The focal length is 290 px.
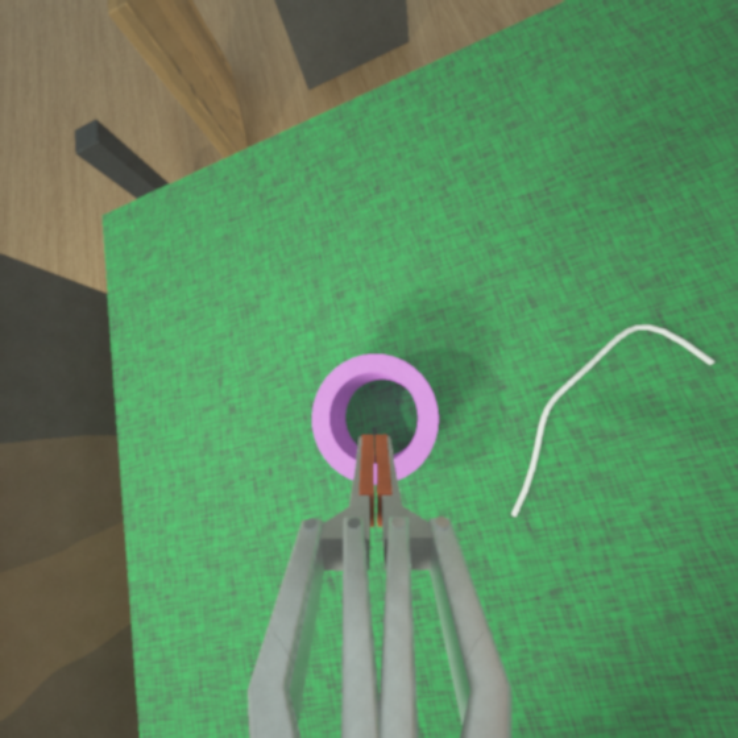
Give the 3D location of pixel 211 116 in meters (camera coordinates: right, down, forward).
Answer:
(-0.662, -1.061, 1.226)

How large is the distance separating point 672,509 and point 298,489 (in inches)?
12.55

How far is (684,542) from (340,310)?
35.1cm

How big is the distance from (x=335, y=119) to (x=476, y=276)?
27.0cm

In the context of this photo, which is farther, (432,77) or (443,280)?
(432,77)

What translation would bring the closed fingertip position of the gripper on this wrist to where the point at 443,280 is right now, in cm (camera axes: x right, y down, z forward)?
(7.3, -13.4, 14.1)

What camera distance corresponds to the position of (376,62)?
1458 mm

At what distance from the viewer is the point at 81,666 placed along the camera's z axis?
40.3 cm

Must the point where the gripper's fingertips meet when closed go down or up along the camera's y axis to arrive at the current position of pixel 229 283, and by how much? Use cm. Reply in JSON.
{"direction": "up", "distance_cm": 14.6}

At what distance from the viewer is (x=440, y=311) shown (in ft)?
0.965

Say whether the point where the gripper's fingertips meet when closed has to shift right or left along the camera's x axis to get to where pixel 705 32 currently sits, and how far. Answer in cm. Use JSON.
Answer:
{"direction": "right", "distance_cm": 32.2}

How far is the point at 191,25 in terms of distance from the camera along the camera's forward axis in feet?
4.275

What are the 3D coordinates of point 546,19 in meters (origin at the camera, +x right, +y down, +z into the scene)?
(0.194, -0.384, 0.320)

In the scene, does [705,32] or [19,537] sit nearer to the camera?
[705,32]

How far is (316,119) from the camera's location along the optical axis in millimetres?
365

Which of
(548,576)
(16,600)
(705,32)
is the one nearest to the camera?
(548,576)

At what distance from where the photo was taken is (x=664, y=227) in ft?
0.863

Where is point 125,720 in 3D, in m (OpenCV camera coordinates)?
(-0.360, 0.520, 0.432)

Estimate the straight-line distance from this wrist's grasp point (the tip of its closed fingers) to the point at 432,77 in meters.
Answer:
0.429

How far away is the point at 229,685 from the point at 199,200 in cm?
54.4

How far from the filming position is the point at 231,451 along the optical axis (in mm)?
319

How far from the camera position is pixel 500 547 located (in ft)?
0.824

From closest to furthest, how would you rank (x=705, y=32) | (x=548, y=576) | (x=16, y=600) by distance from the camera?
1. (x=548, y=576)
2. (x=705, y=32)
3. (x=16, y=600)

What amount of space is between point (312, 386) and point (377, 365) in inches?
3.66

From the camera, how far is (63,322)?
506 mm

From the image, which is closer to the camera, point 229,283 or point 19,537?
point 229,283

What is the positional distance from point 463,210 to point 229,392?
12.67 inches
